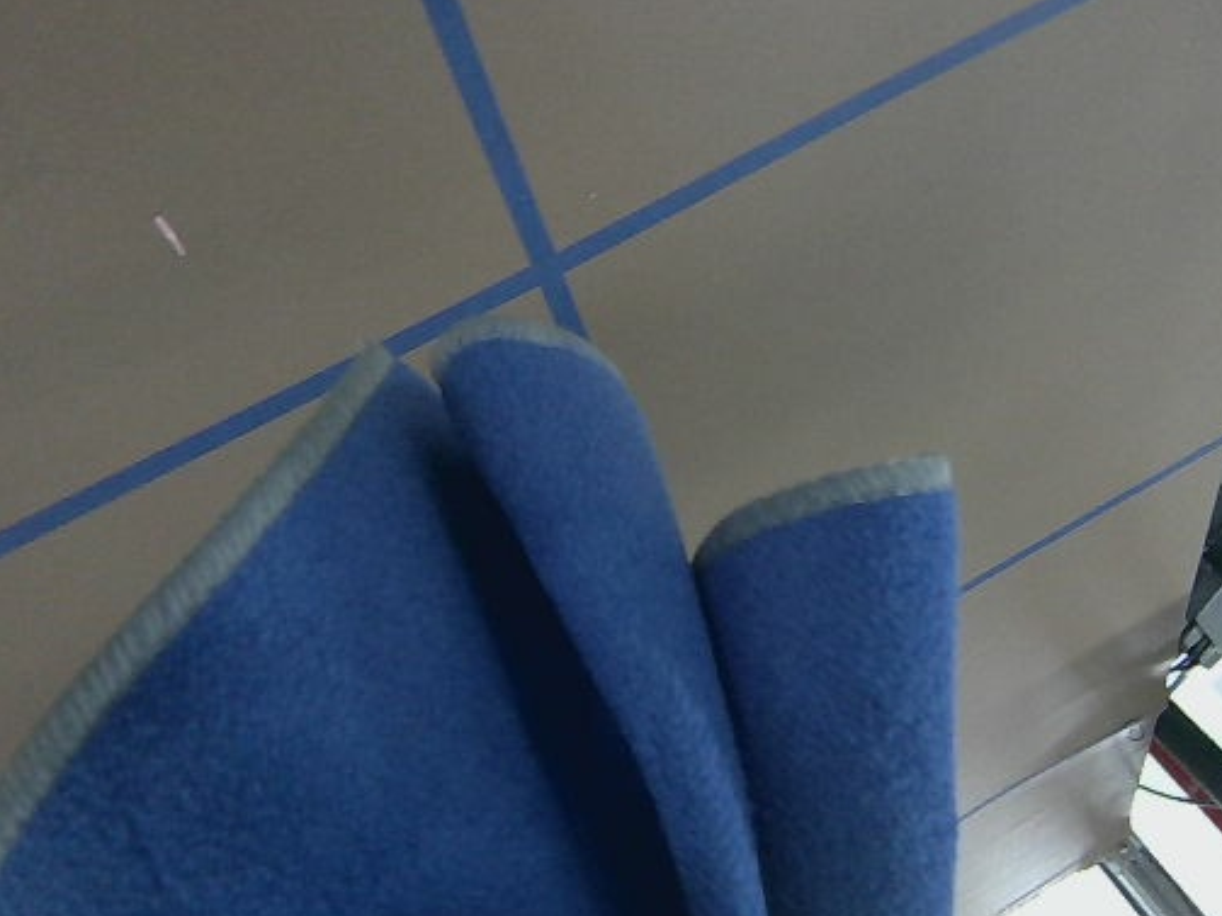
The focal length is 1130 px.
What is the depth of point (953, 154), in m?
0.472
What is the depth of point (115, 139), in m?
0.313
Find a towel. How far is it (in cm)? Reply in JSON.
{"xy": [438, 737], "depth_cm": 10.9}
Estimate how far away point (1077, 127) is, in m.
0.496
